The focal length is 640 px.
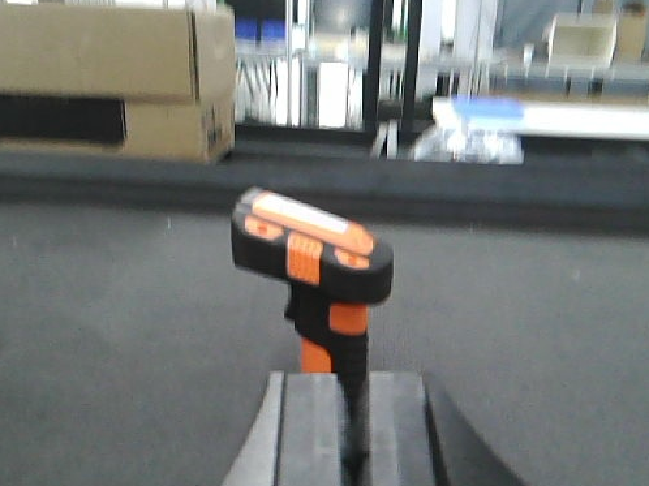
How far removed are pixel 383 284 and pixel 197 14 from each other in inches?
27.84

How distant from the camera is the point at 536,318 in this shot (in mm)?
666

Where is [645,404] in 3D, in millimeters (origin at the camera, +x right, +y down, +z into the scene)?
(265, 134, 525)

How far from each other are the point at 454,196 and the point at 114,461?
0.631 meters

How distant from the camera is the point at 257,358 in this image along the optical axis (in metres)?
0.589

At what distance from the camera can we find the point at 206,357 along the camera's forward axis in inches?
23.30

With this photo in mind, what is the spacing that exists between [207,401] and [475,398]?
219mm

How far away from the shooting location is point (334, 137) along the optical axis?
5.786 ft

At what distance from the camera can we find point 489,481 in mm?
85

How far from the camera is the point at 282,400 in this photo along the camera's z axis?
0.105m

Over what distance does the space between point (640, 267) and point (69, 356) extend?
2.185ft

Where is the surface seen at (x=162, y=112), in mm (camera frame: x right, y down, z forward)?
(-246, -199, 996)

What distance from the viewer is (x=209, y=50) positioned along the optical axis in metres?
1.037

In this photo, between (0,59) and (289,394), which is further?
(0,59)

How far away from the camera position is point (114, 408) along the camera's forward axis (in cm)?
51.8

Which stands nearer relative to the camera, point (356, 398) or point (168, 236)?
point (356, 398)

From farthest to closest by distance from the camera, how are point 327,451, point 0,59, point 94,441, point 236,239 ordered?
point 0,59 > point 94,441 > point 236,239 > point 327,451

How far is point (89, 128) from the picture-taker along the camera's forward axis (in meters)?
1.011

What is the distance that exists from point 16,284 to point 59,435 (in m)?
0.303

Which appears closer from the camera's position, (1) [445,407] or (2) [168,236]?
(1) [445,407]

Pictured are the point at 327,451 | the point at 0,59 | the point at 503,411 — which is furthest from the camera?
the point at 0,59

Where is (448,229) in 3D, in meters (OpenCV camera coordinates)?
(0.181, -0.019, 0.927)

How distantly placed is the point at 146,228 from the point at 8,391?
0.404 metres
